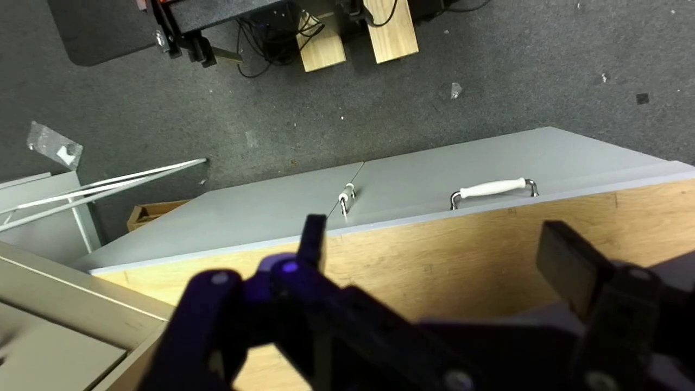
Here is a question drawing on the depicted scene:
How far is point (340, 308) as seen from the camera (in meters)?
0.094

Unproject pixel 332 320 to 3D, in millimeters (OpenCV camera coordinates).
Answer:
(-4, 28, 90)

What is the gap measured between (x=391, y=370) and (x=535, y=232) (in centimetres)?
52.4

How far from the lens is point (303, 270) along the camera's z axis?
122 mm

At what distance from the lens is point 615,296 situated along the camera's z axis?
99 millimetres

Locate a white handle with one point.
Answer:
(491, 188)

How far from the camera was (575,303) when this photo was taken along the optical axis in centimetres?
13.2

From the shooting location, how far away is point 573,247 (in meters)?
0.135

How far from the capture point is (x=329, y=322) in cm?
9.0

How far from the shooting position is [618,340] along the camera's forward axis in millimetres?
82

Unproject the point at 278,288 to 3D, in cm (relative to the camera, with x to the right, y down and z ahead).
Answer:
(-2.0, 2.5, 11.1)

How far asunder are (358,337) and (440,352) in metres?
0.017

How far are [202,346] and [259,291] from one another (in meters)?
0.028

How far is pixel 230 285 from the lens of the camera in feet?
0.364
